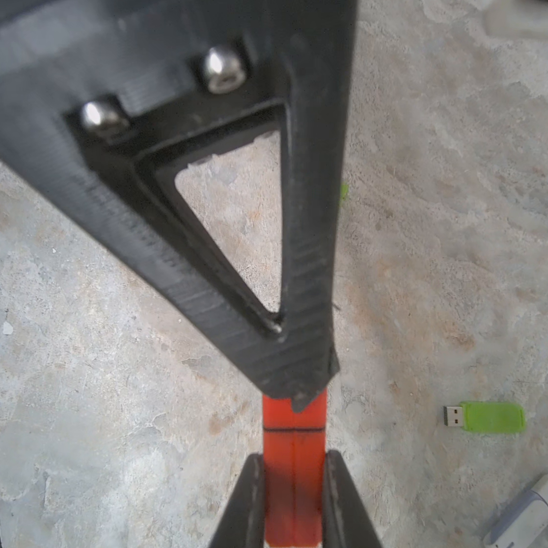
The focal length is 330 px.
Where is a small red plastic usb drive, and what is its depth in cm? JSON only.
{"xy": [293, 432], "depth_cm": 8.2}
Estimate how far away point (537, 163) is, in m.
0.28
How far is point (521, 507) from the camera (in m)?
0.22
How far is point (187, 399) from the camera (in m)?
0.22
